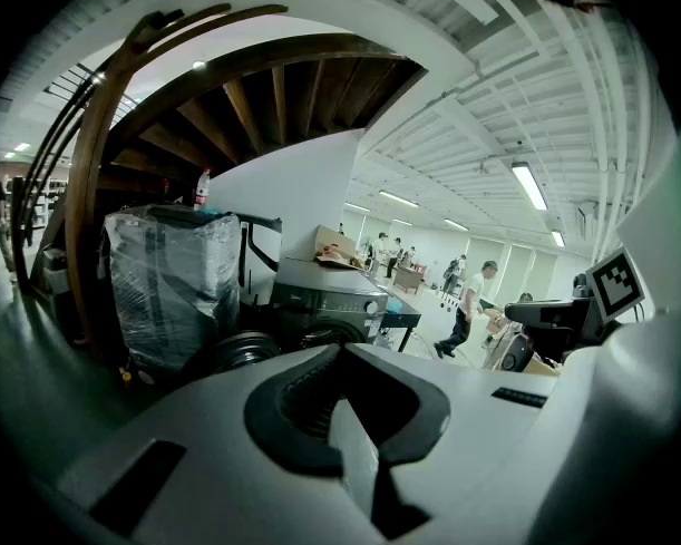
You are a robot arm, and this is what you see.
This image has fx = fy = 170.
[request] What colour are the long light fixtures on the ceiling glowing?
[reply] They are glowing white.
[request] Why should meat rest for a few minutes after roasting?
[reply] Resting helps the meat hold on to its juices when it is cut.
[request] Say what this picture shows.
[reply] A fisheye view from a gripper shows a big white room with a wooden staircase, a plastic-wrapped item, a machine with a round door and several people in the background.
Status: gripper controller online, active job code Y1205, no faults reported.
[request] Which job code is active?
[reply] Job code Y1205.
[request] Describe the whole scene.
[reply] This is a large indoor space with a white ceiling, long lights and exposed pipes, seen through a wide-angle lens. A wooden staircase rises on the left above a bulky item wrapped in clear plastic, with a dark front-loading machine beside it. Several people are standing or walking in the background, and a gripper is in the foreground.
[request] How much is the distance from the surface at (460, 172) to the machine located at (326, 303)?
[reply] 3.00 m
